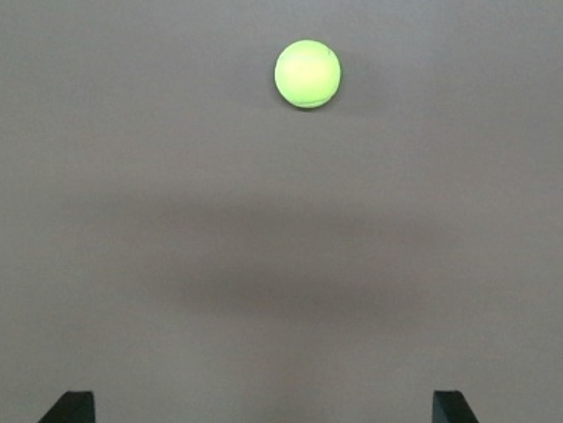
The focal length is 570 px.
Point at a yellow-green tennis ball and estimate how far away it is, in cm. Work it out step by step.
Pixel: (308, 65)
Edge pixels: (308, 40), (308, 107)
Apparent size = 107 - 40 = 67 px
Real size ≈ 6.5 cm
Distance from the camera = focal length · real size / apparent size = 570 · 6.5 / 67 = 55.3 cm
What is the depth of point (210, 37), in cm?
59.6
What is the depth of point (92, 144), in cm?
62.2
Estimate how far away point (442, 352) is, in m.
0.667
